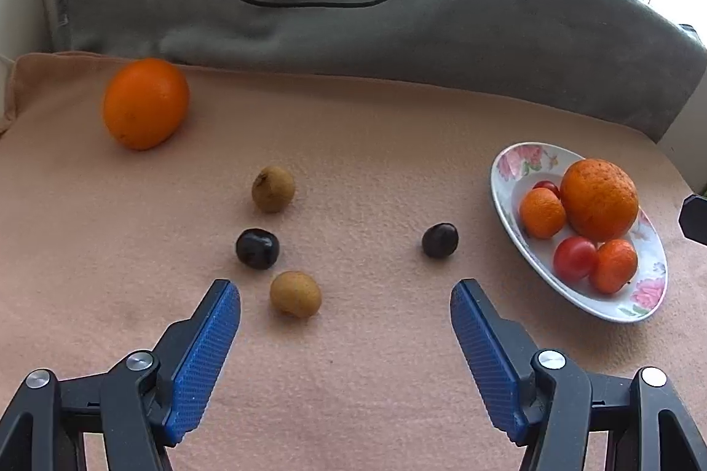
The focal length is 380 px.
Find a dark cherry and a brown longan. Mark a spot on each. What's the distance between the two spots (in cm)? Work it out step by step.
Dark cherry: at (258, 249), depth ≈ 20.0 cm
Brown longan: at (273, 188), depth ≈ 22.6 cm
Offset across the image ≈ 3.3 cm
Depth offset = 22.6 - 20.0 = 2.6 cm
Straight-line distance = √(offset across the image² + depth offset²) = √(3.3² + 2.6²) = 4.2 cm
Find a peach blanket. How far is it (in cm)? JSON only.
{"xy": [353, 424], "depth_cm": 15.1}
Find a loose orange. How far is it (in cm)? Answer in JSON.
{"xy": [146, 112], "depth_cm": 23.5}
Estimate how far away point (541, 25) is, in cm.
31.6
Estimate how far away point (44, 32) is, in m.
0.266
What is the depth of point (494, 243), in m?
0.252
